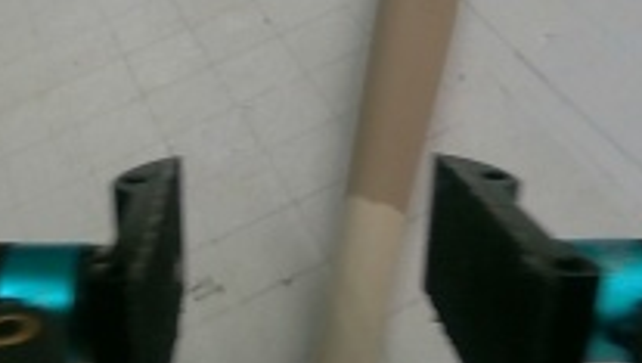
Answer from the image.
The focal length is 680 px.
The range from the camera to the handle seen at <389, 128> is 17.8 centimeters.
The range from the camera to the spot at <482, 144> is 18.7 centimeters.
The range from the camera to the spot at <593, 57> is 20.1 centimeters.
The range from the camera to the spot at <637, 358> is 7.1 centimeters.
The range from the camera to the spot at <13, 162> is 19.5 centimeters.
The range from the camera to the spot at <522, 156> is 18.4 centimeters.
